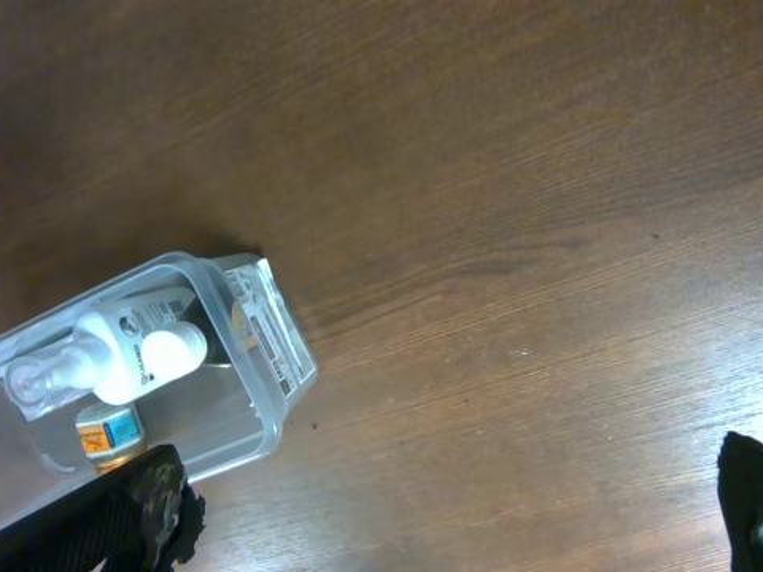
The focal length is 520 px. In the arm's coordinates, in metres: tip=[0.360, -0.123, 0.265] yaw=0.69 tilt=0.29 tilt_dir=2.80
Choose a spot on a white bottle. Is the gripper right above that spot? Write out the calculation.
White bottle: at (97, 364)
Spot straight below the gripper: (493, 265)
Offset right in the image ≈ -0.224 m
Offset up in the image ≈ -0.050 m
Image right, in the arm's axes = (cos(yaw), sin(yaw)) = (cos(0.69), sin(0.69)) = (0.771, 0.637)
Image up, in the arm's axes = (-sin(yaw), cos(yaw)) = (-0.637, 0.771)
Move = offset right × image right + offset up × image up = -0.224 × (0.771, 0.637) + (-0.050) × (-0.637, 0.771) = (-0.141, -0.181) m
Target = tip + move = (0.360, -0.123) + (-0.141, -0.181) = (0.219, -0.304) m
Distance to move = √((-0.141)² + (-0.181)²) = 0.229 m
Lined up (within 0.02 m)? 0.229 ≥ 0.02, so no
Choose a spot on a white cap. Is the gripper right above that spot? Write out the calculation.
White cap: at (175, 347)
Spot straight below the gripper: (493, 265)
Offset right in the image ≈ -0.170 m
Offset up in the image ≈ -0.035 m
Image right, in the arm's axes = (cos(yaw), sin(yaw)) = (cos(0.69), sin(0.69)) = (0.771, 0.637)
Image up, in the arm's axes = (-sin(yaw), cos(yaw)) = (-0.637, 0.771)
Move = offset right × image right + offset up × image up = -0.170 × (0.771, 0.637) + (-0.035) × (-0.637, 0.771) = (-0.109, -0.135) m
Target = tip + move = (0.360, -0.123) + (-0.109, -0.135) = (0.251, -0.258) m
Distance to move = √((-0.109)² + (-0.135)²) = 0.174 m
Lined up (within 0.02 m)? 0.174 ≥ 0.02, so no
